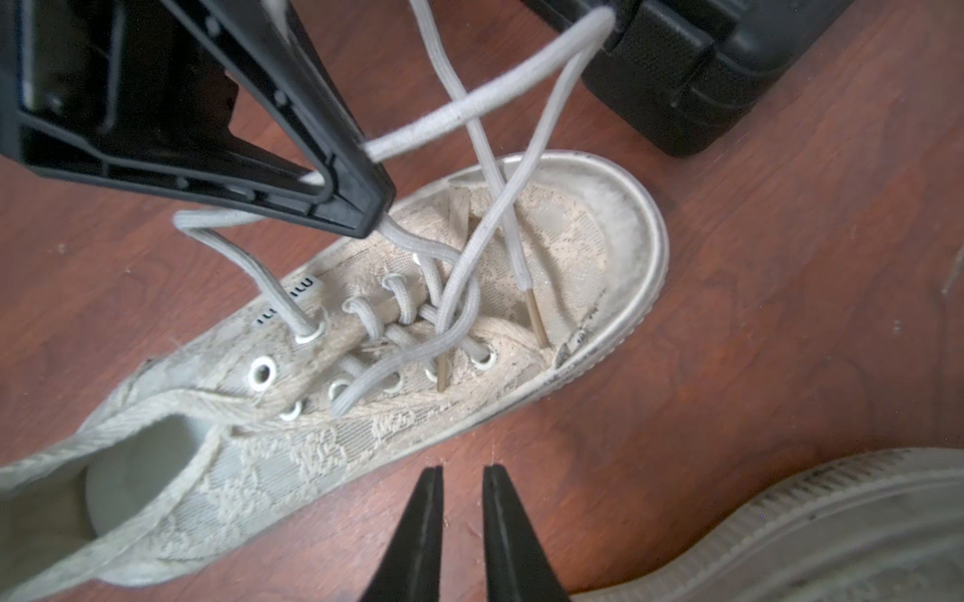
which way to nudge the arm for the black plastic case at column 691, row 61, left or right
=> right
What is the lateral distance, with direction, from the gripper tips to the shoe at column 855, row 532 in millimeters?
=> 120 right
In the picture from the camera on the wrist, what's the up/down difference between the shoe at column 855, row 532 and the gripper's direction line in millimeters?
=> 20 down
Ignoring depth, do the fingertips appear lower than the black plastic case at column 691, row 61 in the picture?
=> yes
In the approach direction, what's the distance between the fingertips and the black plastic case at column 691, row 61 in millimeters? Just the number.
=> 83
